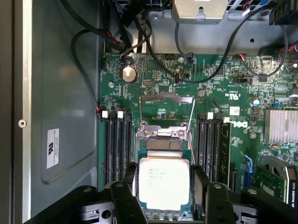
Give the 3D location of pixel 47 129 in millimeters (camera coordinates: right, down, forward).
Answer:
(-78, 12, 140)

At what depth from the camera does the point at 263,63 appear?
24.3 cm

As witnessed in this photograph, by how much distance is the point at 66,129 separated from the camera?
16.9 centimetres

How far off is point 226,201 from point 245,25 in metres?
0.258

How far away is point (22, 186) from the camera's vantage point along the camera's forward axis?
0.105 m

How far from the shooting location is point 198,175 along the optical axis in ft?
0.403

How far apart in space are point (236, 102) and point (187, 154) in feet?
0.462

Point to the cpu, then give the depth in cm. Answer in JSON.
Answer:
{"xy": [164, 182], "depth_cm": 13.7}

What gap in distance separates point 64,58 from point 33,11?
2.23 inches

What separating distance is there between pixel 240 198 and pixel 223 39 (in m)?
0.227

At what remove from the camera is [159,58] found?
0.250 metres

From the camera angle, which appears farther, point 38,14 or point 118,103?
point 118,103

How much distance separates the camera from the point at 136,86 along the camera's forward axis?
0.252m

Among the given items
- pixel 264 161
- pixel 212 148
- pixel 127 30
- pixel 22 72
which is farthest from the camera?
pixel 127 30

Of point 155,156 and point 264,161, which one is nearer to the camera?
point 155,156

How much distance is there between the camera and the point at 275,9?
0.626 feet

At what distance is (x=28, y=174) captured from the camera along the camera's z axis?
0.105 metres

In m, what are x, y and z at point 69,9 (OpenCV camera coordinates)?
(-0.063, -0.084, 0.146)
